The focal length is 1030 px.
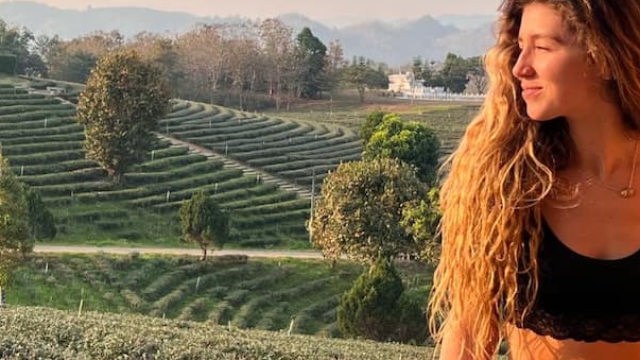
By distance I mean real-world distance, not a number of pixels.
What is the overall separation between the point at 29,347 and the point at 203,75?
2495 inches

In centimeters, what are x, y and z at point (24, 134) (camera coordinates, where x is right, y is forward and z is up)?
(-1134, 3937, 176)

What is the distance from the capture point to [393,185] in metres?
26.0

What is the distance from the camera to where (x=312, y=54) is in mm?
71201

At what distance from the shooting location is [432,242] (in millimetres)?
24102

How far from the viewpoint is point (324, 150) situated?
46.8 meters

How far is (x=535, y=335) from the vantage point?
190 cm

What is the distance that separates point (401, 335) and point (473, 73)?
2184 inches

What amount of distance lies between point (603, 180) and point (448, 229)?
1.05 ft

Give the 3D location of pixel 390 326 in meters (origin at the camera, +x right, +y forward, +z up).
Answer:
(1.52, 22.49, -3.19)

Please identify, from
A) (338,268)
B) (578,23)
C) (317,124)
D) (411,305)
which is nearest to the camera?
(578,23)

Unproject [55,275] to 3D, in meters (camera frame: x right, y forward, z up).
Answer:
(-6.48, 24.98, -2.34)

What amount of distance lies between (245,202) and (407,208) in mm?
11559

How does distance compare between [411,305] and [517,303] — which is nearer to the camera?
[517,303]

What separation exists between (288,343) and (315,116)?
51.1 metres

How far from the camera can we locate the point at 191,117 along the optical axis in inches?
2003

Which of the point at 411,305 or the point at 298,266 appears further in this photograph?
the point at 298,266

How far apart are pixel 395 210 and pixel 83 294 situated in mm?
7916

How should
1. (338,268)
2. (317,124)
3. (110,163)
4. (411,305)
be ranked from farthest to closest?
(317,124) > (110,163) > (338,268) > (411,305)

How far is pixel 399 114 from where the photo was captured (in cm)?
6205

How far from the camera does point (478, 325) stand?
6.41 ft

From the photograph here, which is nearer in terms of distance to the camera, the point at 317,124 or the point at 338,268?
the point at 338,268

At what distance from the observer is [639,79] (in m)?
1.88
